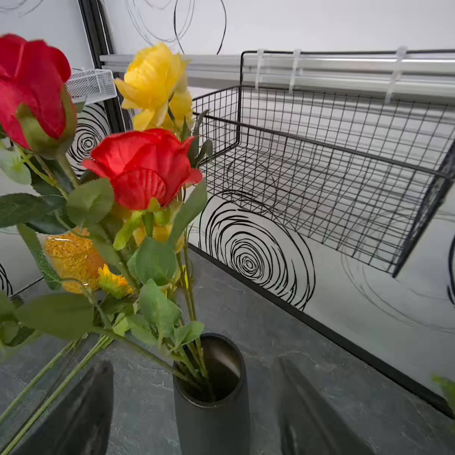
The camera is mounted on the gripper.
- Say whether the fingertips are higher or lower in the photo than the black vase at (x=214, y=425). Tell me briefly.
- The fingertips are higher in the photo.
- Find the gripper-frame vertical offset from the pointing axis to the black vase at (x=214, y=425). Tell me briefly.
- Move 0.178 m down.
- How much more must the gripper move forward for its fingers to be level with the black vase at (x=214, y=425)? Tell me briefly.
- About 0.075 m.
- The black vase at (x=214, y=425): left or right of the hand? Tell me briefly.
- Right, I think.
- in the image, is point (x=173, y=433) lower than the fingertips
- Yes.
